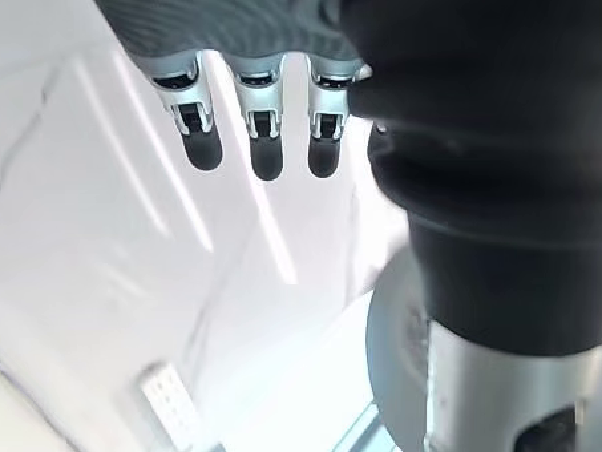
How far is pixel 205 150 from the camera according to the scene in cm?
18.4

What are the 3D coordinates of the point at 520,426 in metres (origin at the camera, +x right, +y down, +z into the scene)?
(0.039, 0.036, 0.071)

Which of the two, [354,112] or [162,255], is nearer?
[354,112]

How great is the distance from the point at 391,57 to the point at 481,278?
0.038 metres

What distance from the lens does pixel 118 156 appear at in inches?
26.21

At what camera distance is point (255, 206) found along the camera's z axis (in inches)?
33.73

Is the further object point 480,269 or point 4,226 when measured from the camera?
point 4,226

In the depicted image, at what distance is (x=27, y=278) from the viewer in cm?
63.5

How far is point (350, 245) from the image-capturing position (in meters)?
1.109

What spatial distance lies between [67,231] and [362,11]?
696 millimetres

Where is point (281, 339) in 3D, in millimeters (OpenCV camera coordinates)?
(-47, 286, 1036)

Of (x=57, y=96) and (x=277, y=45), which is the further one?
(x=57, y=96)

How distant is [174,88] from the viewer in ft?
0.461

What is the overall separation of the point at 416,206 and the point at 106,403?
0.853 meters

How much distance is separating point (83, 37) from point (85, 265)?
34.4cm

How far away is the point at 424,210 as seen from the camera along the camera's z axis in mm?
62

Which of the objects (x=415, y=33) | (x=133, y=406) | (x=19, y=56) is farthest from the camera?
(x=133, y=406)

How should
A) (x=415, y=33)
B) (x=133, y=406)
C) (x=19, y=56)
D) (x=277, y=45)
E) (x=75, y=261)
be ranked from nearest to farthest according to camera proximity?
(x=415, y=33)
(x=277, y=45)
(x=19, y=56)
(x=75, y=261)
(x=133, y=406)

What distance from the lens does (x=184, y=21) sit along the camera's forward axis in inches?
3.63

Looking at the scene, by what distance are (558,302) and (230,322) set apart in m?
0.891

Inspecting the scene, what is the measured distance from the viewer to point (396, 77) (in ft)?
0.201

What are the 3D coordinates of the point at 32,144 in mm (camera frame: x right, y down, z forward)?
(-373, -115, 591)

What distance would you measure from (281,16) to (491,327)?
0.073 metres
